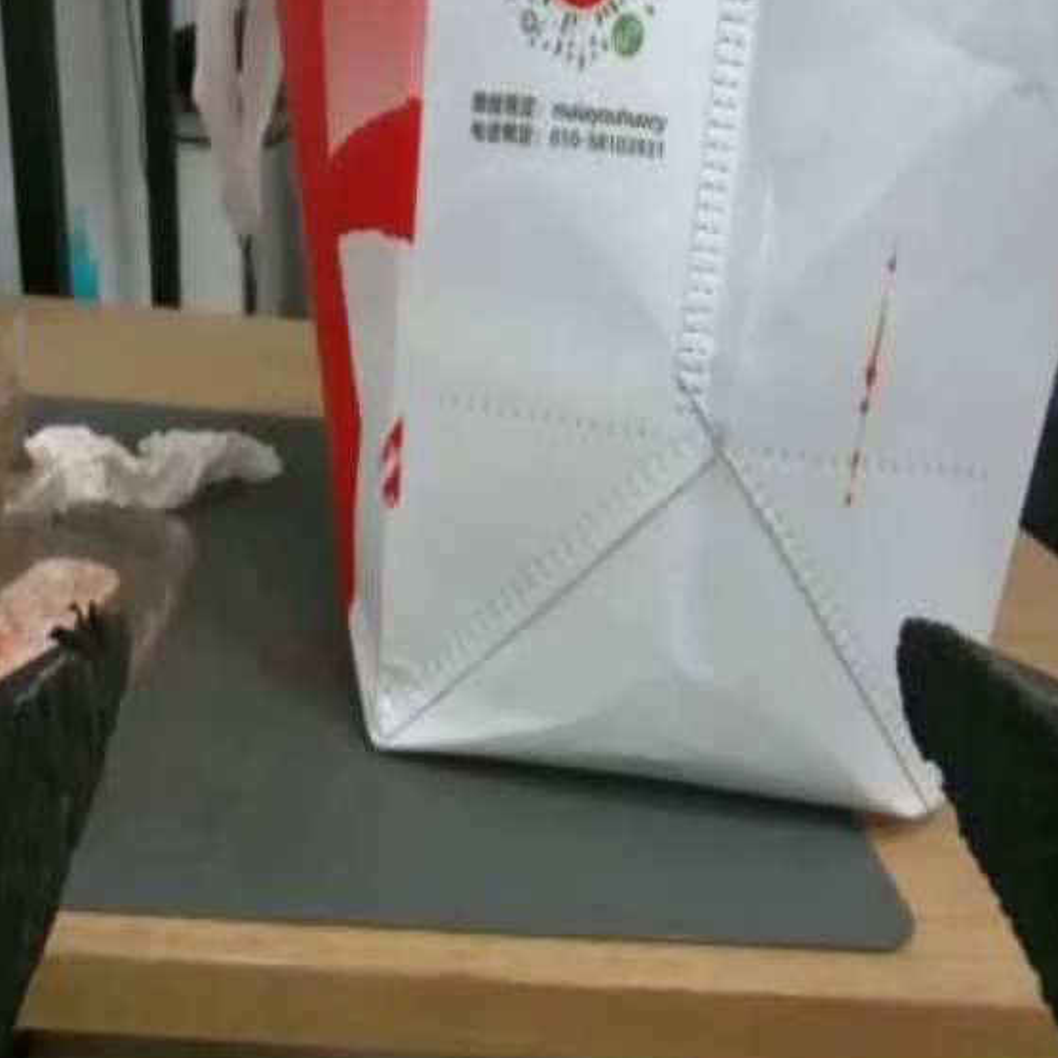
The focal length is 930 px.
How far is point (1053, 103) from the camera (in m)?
0.245
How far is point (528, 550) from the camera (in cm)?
29.8
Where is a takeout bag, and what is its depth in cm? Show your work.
Location: (697, 248)
Edge pixels: (326, 387), (1049, 387)
Size in pixels = 1049 − 326 = 723 px
Physical size ≈ 22.7 cm
Distance from the camera = focal length × physical size / size in pixels = 930 × 22.7 / 723 = 29.2 cm
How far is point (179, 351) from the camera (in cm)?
74.8
